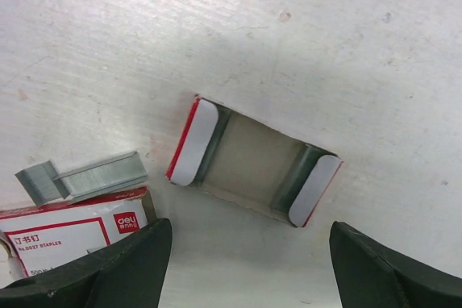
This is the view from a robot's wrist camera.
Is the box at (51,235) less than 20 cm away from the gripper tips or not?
yes
